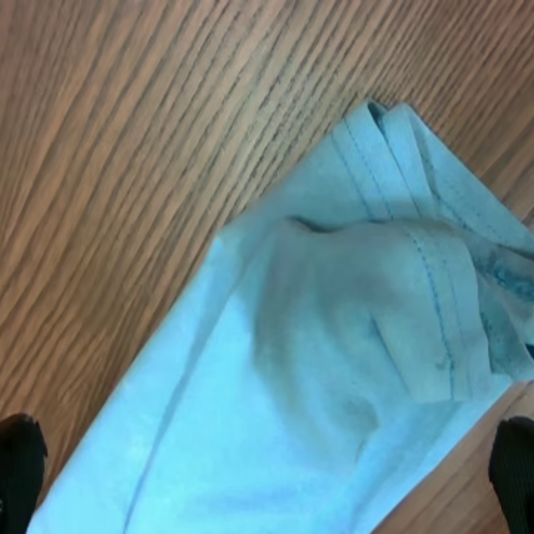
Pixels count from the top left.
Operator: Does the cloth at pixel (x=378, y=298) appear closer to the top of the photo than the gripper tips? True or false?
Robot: True
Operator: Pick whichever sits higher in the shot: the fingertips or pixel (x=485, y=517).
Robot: The fingertips
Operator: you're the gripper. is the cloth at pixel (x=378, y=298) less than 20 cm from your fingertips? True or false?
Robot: True
